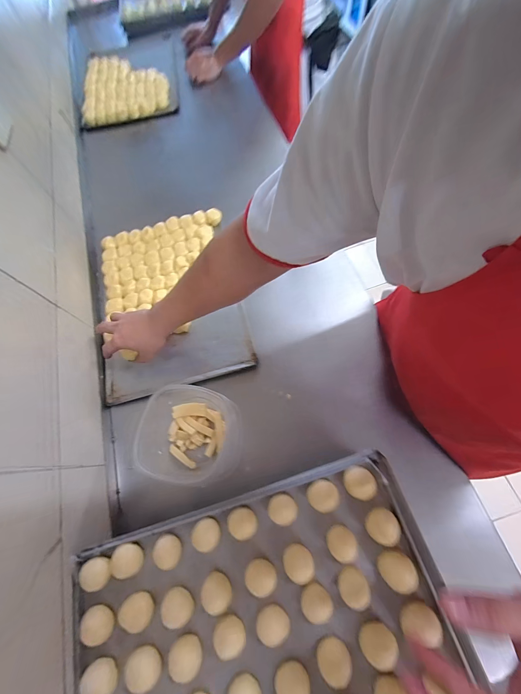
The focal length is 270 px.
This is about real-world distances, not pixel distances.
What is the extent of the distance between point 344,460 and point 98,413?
47.1 centimetres

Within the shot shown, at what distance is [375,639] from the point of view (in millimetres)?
314

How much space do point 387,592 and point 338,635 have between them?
7.7 cm

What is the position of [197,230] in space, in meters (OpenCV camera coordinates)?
(-0.163, -0.302, 0.699)

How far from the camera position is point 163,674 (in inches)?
12.77

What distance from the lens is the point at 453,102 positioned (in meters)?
0.13

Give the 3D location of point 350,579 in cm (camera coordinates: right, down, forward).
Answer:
(11.2, 28.7, 33.5)

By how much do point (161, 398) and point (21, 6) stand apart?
1325mm

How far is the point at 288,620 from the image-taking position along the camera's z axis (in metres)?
0.33

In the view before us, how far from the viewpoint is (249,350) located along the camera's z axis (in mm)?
576

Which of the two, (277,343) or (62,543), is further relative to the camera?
(277,343)

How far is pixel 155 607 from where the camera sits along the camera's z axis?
35.5 cm

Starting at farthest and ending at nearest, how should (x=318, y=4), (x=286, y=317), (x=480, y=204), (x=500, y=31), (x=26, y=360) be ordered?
(x=318, y=4)
(x=286, y=317)
(x=26, y=360)
(x=480, y=204)
(x=500, y=31)

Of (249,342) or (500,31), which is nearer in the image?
(500,31)

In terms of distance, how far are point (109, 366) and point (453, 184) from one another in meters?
0.64

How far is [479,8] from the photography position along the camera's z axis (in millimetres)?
113

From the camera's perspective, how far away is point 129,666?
12.73 inches

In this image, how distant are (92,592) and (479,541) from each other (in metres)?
0.58

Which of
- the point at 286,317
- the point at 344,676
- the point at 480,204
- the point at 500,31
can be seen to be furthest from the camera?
the point at 286,317

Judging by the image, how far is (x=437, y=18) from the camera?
123mm

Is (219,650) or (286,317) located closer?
(219,650)

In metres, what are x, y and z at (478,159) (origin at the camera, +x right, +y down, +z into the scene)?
(0.118, -0.102, 0.147)

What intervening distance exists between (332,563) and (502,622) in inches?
8.20
